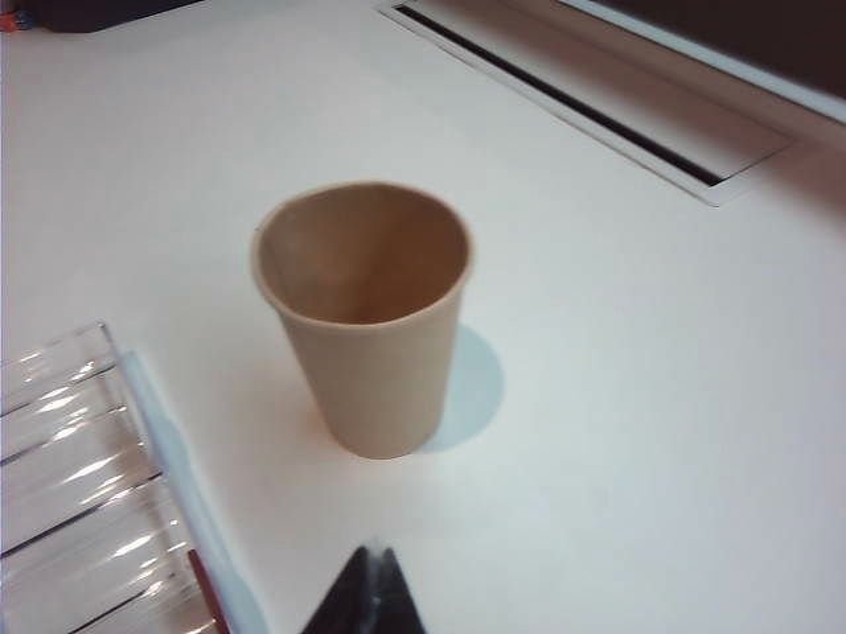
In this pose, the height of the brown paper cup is nine centimetres.
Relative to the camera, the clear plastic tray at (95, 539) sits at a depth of twenty-three centimetres.
